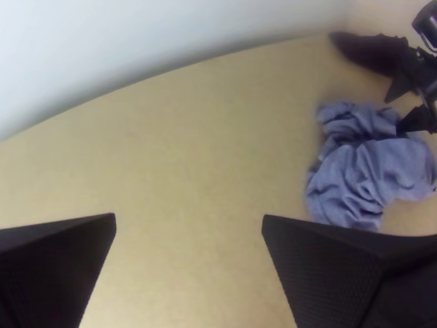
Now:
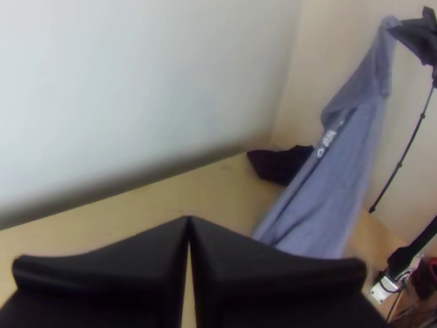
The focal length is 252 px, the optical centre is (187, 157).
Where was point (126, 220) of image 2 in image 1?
[194, 92]
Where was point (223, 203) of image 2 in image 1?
[309, 79]
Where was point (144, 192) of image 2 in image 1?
[215, 64]
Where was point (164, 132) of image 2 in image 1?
[232, 8]
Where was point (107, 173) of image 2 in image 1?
[169, 54]
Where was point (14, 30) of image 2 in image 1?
out of view
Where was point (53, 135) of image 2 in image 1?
[103, 12]
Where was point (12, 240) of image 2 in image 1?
[54, 130]
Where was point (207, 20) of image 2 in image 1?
out of view
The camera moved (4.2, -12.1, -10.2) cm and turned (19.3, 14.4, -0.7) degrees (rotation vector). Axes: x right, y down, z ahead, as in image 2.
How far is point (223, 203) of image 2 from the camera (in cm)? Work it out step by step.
Match in image 1: (309, 79)
Lens distortion: too large to triangulate
Depth ~ 70.6 cm
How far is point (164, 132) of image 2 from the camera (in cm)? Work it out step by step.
Match in image 1: (232, 8)
Lens distortion: too large to triangulate
Depth ~ 91.2 cm
